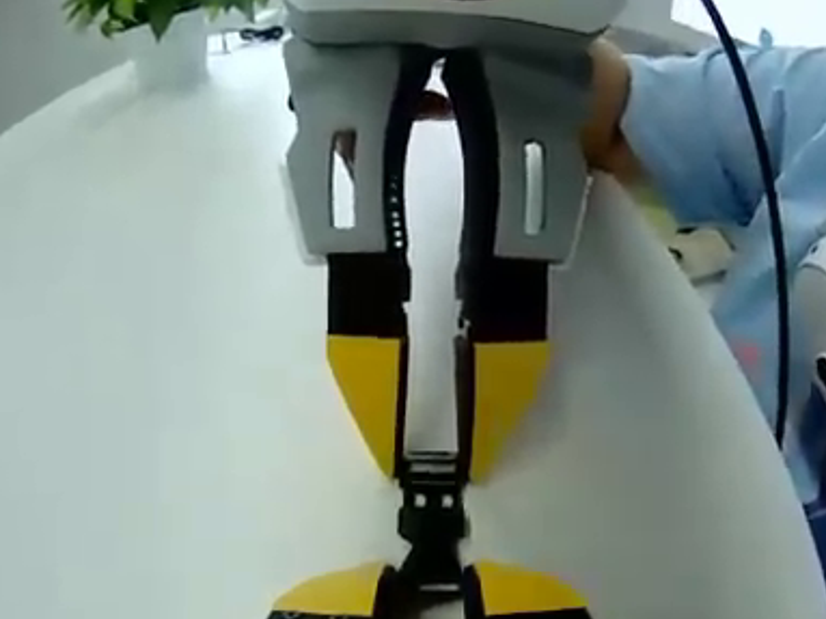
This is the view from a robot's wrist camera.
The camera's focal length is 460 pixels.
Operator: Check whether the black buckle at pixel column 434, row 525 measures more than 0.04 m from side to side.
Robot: No
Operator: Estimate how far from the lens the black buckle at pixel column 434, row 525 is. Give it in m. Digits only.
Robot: 0.138
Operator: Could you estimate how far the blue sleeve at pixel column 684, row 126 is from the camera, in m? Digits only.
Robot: 0.250
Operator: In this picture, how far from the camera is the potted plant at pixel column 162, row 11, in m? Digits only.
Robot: 0.461
